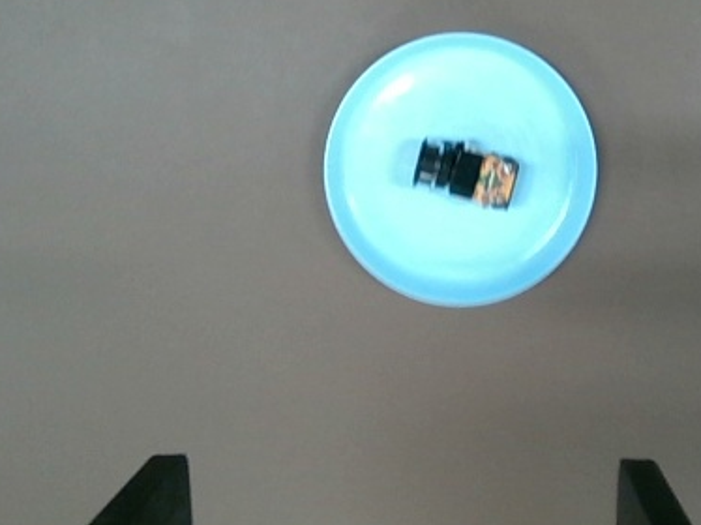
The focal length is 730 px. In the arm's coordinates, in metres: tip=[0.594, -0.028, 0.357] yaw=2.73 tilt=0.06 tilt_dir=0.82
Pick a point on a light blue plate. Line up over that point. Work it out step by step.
Light blue plate: at (447, 252)
Where the gripper would land: (445, 240)
Offset right in the image ≈ 0.001 m
Offset up in the image ≈ -0.008 m
Image right, in the arm's axes = (cos(yaw), sin(yaw)) = (cos(2.73), sin(2.73)) = (-0.916, 0.400)
Image up, in the arm's axes = (-sin(yaw), cos(yaw)) = (-0.400, -0.916)
Move = offset right * image right + offset up * image up = 0.001 * (-0.916, 0.400) + (-0.008) * (-0.400, -0.916) = (0.002, 0.008) m
New position = tip + move = (0.594, -0.028) + (0.002, 0.008) = (0.596, -0.020) m
Length of the move = sqrt(0.002^2 + 0.008^2) = 0.008 m
Lined up to begin with (within 0.02 m)? 0.008 < 0.02, so yes
